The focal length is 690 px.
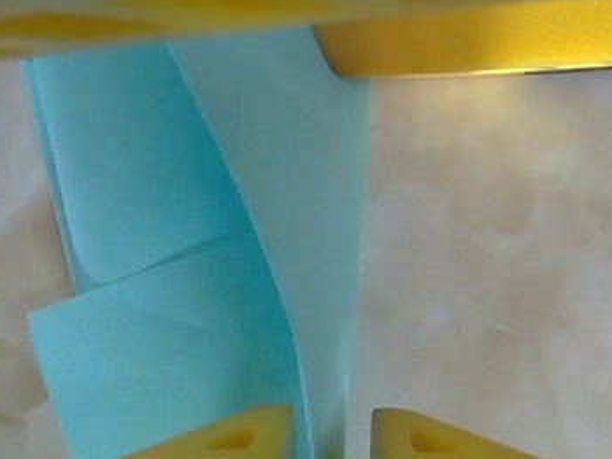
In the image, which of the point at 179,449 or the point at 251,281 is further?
the point at 251,281

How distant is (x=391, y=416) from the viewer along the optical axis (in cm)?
8.6

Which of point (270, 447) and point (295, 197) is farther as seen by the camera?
point (295, 197)

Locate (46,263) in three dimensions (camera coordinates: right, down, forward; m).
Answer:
(-0.042, 0.005, 0.114)

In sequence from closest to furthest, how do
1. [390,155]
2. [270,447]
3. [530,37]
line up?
[270,447] → [530,37] → [390,155]

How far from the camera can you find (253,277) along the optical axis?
0.372ft

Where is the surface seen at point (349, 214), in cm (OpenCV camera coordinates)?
(0.8, -0.3, 11.7)

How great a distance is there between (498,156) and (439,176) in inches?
0.46

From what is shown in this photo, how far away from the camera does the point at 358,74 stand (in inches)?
4.55

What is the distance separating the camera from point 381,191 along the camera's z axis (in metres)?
0.12

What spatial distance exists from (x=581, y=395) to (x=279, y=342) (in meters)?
0.05

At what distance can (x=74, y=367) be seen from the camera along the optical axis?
110 millimetres

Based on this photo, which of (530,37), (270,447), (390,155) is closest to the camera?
(270,447)

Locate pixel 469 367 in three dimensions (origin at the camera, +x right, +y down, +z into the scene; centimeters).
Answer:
(2.7, 2.3, 11.5)

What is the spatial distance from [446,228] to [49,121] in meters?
0.07

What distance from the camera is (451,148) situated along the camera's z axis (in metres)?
0.12

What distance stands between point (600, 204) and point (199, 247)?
2.78 inches

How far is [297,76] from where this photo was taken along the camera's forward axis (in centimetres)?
11.6

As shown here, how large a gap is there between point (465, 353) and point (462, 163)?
0.03 metres

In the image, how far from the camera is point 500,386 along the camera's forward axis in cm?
11.5

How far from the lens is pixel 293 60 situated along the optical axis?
0.12 meters

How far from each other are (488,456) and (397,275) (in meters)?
0.04

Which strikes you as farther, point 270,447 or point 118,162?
point 118,162
